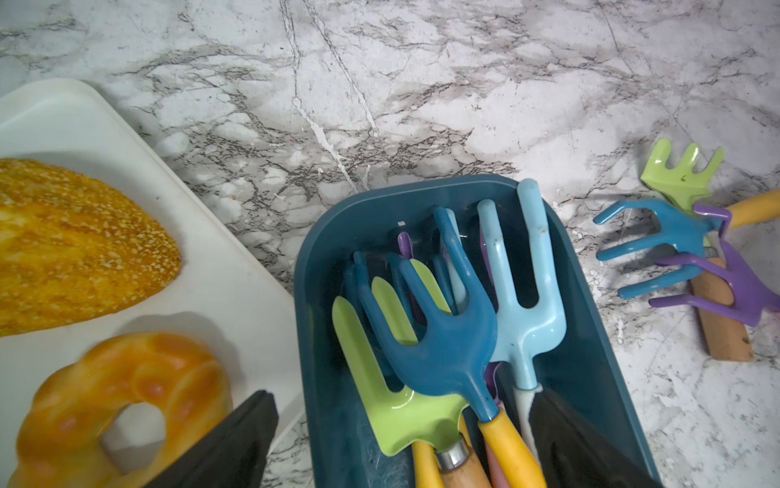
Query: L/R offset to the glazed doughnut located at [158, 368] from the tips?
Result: left by 0.135 meters
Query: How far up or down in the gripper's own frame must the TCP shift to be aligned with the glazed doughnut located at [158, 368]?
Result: down by 0.037 meters
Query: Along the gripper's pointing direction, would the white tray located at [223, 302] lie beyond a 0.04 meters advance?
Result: yes
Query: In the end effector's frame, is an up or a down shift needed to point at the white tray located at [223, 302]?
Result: down
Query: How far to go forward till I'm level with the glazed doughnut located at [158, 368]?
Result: 0.046 meters
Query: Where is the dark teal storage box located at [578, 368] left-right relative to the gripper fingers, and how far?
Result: right by 0.107 meters
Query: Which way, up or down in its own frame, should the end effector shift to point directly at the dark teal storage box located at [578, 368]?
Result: down
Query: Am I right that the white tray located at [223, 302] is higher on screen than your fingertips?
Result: yes
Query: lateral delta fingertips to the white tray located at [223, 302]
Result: left by 0.121 meters
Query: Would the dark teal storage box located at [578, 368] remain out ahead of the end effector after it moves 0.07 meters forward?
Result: no
